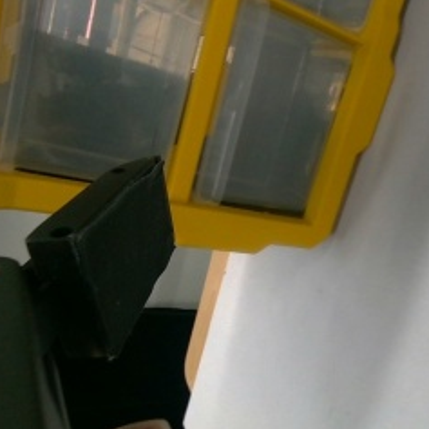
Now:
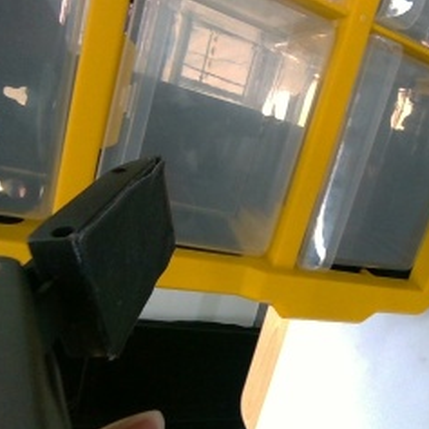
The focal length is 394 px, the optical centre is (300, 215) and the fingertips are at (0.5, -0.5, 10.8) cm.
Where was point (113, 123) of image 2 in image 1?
[1, 59]
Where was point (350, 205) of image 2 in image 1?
[234, 146]
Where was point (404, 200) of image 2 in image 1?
[290, 145]
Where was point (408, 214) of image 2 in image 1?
[295, 158]
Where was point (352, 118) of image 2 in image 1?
[231, 69]
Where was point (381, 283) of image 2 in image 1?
[273, 217]
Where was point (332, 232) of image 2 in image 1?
[221, 170]
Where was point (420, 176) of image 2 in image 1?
[305, 125]
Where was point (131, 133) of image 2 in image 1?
[18, 70]
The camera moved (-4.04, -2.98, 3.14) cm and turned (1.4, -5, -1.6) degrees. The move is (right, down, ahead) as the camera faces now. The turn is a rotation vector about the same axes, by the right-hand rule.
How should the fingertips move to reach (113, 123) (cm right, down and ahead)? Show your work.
In image 1: (1, 59)
Lens distortion: small
With the camera's turn undone = (1, 59) rotated by (-1.4, 5, 1.6) degrees = (58, 71)
Parallax in x = 58 - 113 = -55 px
Pixels from centre = 58 - 300 = -242 px
Depth = (focal length * move right - pixels from centre * move ahead) / parallax = (394 * (-4.04) - (-242) * 3.14) / (-55) = (-1591.76 - (-759.88)) / (-55) = -831.88 / (-55) = 15.1 cm
Right of the camera = (x - centre x) * depth / focal length = (113 - 300) * 15.1 / 394 = -7.2 cm
Down from the camera = (y - centre y) * depth / focal length = (123 - 215) * 15.1 / 394 = -3.5 cm
From the fingertips = (right, down, depth) - fingertips = (-7.2, -3.5, 15.1) - (0.5, -0.5, 10.8) = (-7.7, -3.0, 4.3) cm
Between the fingers? no
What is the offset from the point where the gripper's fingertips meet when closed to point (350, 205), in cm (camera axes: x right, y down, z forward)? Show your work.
In image 1: (234, 146)
Lens distortion: small
With the camera's turn undone = (234, 146) rotated by (-1.4, 5, 1.6) degrees = (271, 155)
Parallax in x = 271 - 350 = -79 px
Pixels from centre = 271 - 300 = -29 px
Depth = (focal length * move right - pixels from centre * move ahead) / parallax = (394 * (-4.04) - (-29) * 3.14) / (-79) = (-1591.76 - (-91.06)) / (-79) = -1500.7 / (-79) = 19.0 cm
Right of the camera = (x - centre x) * depth / focal length = (350 - 300) * 19.0 / 394 = 2.4 cm
Down from the camera = (y - centre y) * depth / focal length = (205 - 215) * 19.0 / 394 = -0.5 cm
From the fingertips = (right, down, depth) - fingertips = (2.4, -0.5, 19.0) - (0.5, -0.5, 10.8) = (1.9, 0.0, 8.2) cm
Between the fingers? no
